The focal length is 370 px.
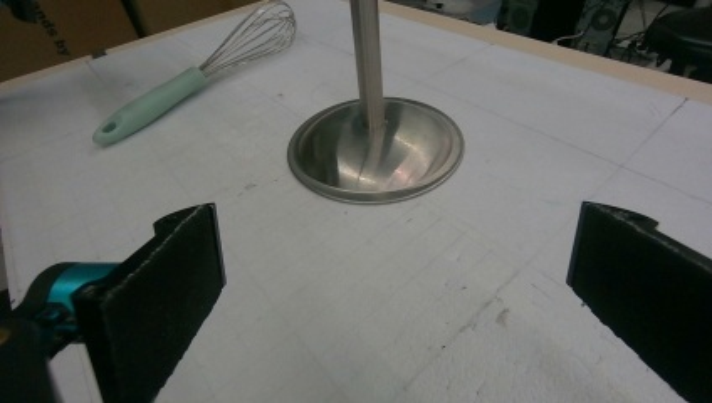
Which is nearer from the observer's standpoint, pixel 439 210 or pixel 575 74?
pixel 439 210

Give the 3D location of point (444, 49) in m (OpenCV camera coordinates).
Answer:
(0.105, -0.180, 0.427)

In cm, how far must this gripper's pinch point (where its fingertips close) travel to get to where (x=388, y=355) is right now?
9.4

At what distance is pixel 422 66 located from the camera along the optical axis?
1.317 feet

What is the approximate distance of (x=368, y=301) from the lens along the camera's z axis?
20.0cm

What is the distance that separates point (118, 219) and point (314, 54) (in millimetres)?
299

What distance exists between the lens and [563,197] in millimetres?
243

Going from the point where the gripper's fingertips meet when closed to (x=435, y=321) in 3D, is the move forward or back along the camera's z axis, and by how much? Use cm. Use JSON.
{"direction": "forward", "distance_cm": 7.6}

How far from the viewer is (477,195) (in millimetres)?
251

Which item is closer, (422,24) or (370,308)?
(370,308)

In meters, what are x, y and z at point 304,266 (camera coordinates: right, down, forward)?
(-0.030, 0.039, 0.222)

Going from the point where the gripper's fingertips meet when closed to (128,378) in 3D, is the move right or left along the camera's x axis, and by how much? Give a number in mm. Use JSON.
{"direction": "left", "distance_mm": 44}

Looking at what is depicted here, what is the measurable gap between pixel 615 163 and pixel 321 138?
0.23 meters

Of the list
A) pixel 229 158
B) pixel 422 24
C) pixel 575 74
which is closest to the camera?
pixel 229 158

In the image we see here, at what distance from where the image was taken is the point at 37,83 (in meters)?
0.47

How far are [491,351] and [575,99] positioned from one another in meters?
0.26

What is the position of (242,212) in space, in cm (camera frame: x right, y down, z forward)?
(-8.0, 0.7, 26.1)

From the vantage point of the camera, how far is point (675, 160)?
0.857 ft

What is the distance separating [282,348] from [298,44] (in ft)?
1.37

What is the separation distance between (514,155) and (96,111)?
432mm

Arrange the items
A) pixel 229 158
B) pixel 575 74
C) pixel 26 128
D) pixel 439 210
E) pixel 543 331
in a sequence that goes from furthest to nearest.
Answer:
1. pixel 26 128
2. pixel 575 74
3. pixel 229 158
4. pixel 439 210
5. pixel 543 331

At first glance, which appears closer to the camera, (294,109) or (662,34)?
(294,109)

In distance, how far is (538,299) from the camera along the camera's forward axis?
0.627 feet

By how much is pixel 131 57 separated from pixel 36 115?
0.495 ft

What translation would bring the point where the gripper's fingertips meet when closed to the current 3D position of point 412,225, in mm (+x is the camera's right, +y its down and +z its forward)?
(28, 7, 124)

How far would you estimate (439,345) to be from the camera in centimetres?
17.9

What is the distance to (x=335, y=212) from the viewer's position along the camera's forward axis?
0.25 m
